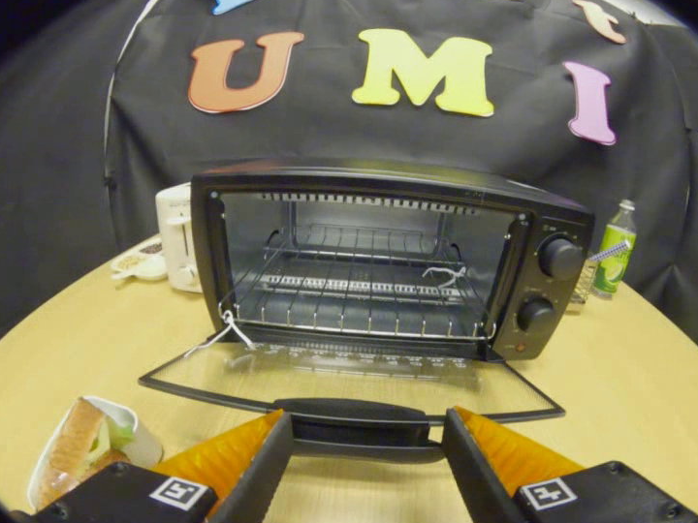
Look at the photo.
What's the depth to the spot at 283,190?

Approx. 21.2 centimeters

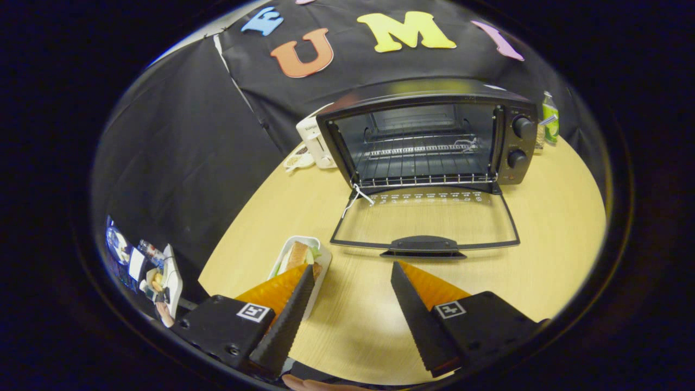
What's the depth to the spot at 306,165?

Approx. 50.4 centimeters

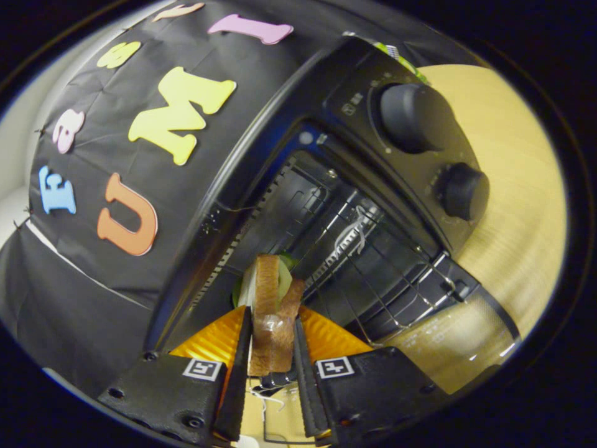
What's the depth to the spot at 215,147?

Approx. 51.0 centimeters

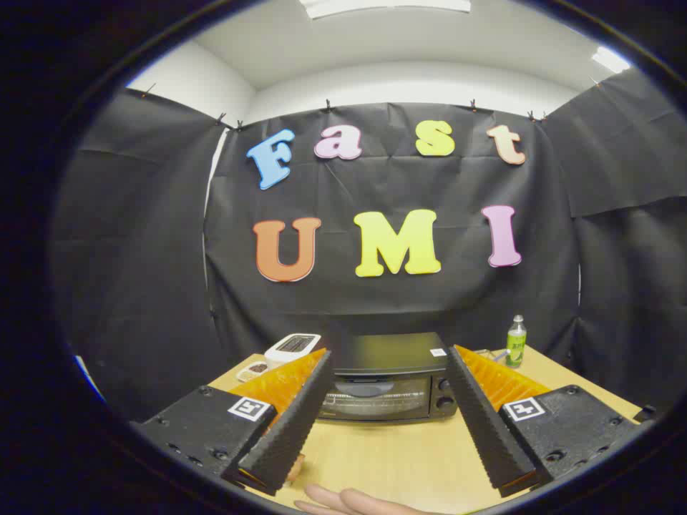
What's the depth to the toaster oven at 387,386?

Approx. 35.0 centimeters

